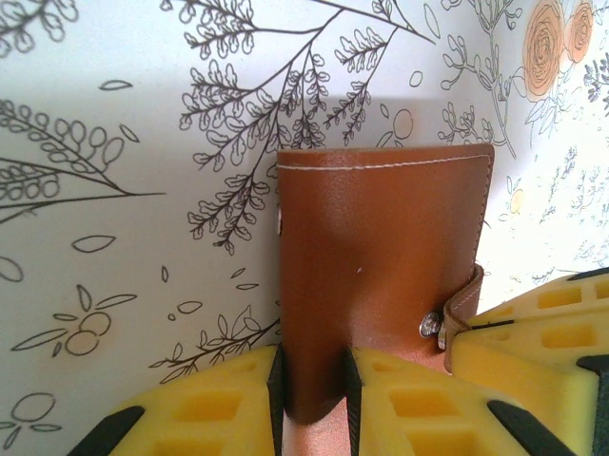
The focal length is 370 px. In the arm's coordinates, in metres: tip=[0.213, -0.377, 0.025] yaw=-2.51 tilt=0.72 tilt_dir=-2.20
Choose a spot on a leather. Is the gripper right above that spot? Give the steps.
Leather: at (381, 256)
Going straight down, the gripper lands at: (314, 364)
Error right in the image ≈ 0.012 m
Error up in the image ≈ 0.028 m
Image right, in the arm's axes = (cos(yaw), sin(yaw)) = (cos(-2.51), sin(-2.51)) = (-0.807, -0.590)
Image up, in the arm's axes = (-sin(yaw), cos(yaw)) = (0.590, -0.807)
Move = error right * image right + error up * image up = 0.012 * (-0.807, -0.590) + 0.028 * (0.590, -0.807) = (0.007, -0.030) m
Target = tip + move = (0.213, -0.377) + (0.007, -0.030) = (0.220, -0.407) m
Distance to move = sqrt(0.007^2 + (-0.030)^2) = 0.031 m
Lined up (within 0.02 m)? 0.031 >= 0.02, so no
